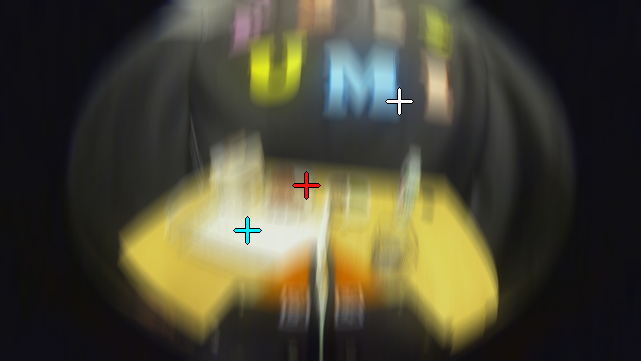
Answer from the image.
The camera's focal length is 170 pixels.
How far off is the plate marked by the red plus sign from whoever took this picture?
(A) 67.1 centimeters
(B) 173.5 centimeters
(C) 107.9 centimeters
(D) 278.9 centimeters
A
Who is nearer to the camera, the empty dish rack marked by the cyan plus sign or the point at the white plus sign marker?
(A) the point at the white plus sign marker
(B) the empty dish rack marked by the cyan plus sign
B
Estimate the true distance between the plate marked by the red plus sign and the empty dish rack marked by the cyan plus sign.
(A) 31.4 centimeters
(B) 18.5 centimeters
A
